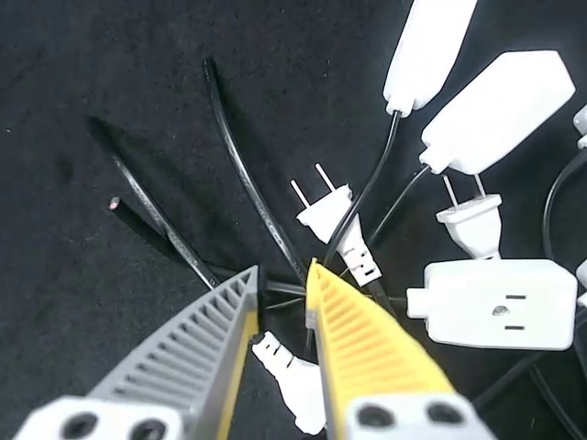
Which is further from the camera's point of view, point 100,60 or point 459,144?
point 100,60

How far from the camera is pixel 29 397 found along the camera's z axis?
18.0 centimetres

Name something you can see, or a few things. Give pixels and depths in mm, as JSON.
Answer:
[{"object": "three-hole socket block", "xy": [495, 305], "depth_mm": 150}, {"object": "loose plug", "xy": [326, 207], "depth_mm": 166}]

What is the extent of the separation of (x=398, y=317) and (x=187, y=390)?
114mm

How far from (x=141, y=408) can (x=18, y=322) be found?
0.144 metres

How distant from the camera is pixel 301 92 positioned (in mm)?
186

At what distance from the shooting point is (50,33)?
193mm

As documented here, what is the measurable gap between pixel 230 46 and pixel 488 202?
129 millimetres

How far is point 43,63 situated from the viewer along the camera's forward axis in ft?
0.631

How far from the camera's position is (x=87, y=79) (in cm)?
19.1

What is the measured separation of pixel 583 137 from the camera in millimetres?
168

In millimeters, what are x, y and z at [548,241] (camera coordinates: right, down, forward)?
(109, 11, 172)

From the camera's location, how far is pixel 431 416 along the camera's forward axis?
7.5cm

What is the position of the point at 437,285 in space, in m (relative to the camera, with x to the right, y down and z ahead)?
(0.057, 0.026, 0.154)

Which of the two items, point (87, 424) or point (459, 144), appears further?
point (459, 144)

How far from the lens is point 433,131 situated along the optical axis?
165 mm

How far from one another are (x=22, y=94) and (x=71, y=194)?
0.053 m
